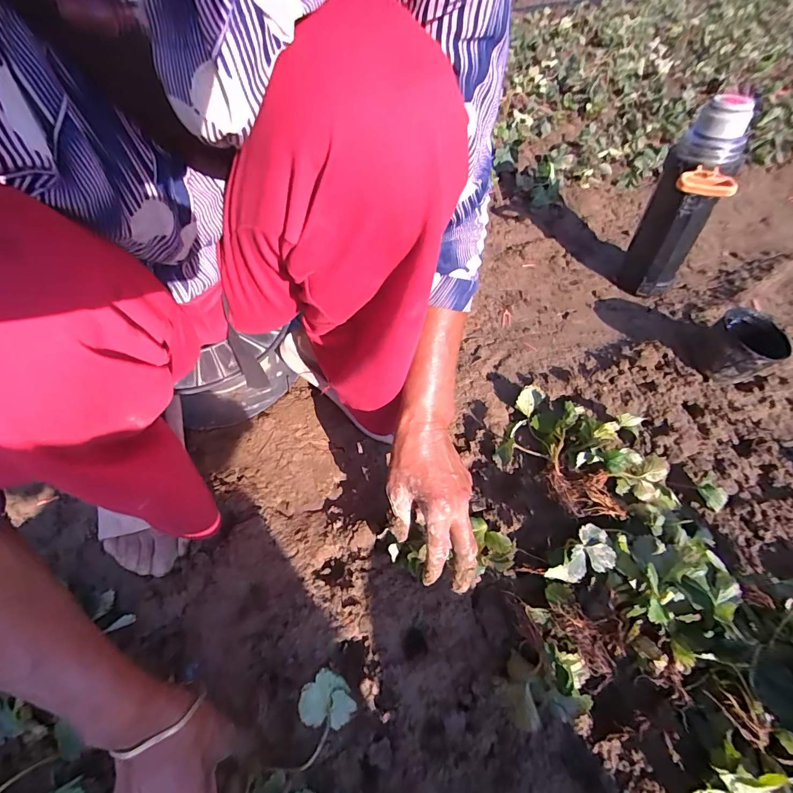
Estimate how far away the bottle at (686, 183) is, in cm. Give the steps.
Endpoints: (733, 93), (648, 297)
Actual span: about 34.4 cm
Span in pixels = sqrt((733 - 648)^2 + (297 - 93)^2) = 221 px
Focal length: about 400 px
Depth = focal length * actual span / span in pixels = 400 * 34.4 / 221 = 62.3 cm
